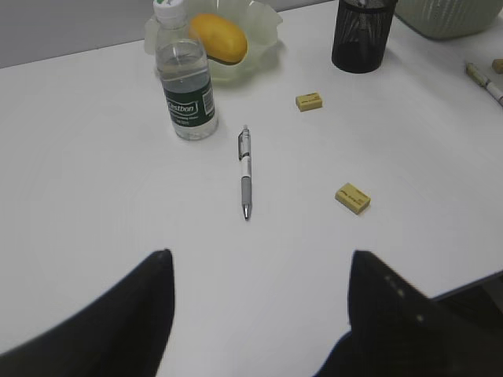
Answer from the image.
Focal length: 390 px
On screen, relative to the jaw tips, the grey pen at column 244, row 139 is higher.
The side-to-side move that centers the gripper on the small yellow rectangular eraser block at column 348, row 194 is 10cm to the right.
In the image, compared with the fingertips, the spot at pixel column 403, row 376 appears lower.
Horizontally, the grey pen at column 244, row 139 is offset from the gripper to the left.
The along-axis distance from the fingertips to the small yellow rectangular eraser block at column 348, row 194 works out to 29cm.
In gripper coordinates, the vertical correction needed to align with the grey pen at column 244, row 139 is 6cm down.
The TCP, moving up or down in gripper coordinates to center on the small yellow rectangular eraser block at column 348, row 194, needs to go 10cm down.
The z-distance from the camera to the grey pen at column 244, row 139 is 49cm.
